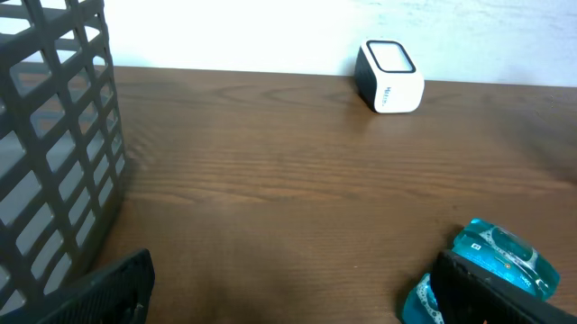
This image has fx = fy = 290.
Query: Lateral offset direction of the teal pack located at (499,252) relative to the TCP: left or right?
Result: right
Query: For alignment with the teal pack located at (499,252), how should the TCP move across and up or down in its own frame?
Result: right 14.7 centimeters, then down 7.4 centimeters
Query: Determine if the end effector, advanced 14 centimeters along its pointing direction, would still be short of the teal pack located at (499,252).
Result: no
